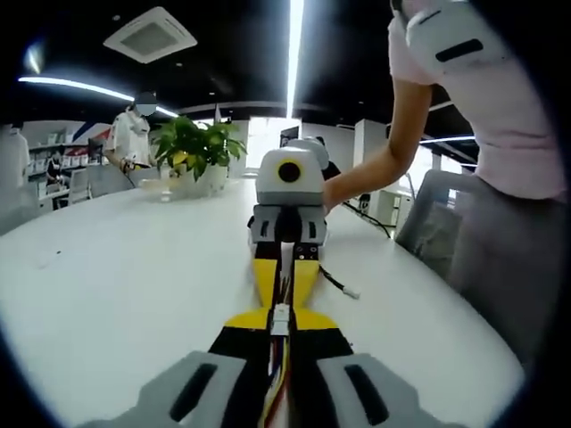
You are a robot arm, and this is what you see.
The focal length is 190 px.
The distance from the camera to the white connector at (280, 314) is 11.1 cm.
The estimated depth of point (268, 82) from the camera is 315.6 cm.
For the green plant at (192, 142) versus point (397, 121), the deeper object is the green plant at (192, 142).
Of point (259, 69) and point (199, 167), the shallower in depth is point (199, 167).
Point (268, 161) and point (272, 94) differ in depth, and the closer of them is point (268, 161).
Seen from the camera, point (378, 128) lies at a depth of 414.9 cm.
